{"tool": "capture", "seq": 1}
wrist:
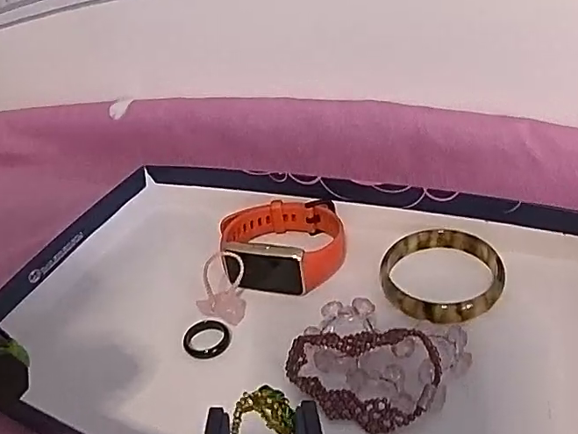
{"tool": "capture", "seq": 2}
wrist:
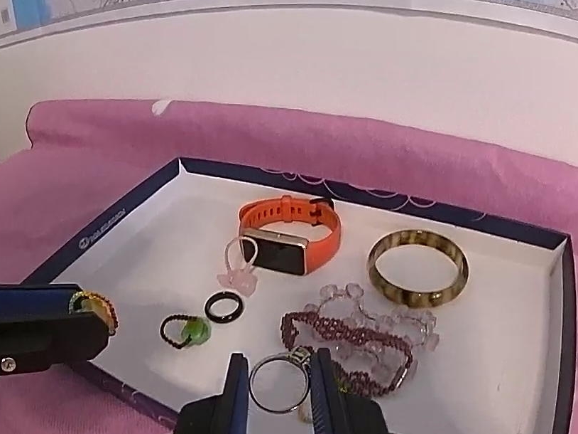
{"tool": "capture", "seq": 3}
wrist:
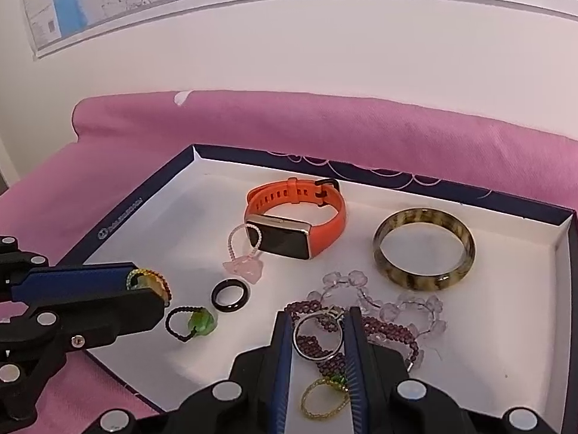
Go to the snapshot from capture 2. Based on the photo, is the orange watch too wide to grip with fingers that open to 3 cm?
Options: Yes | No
Yes
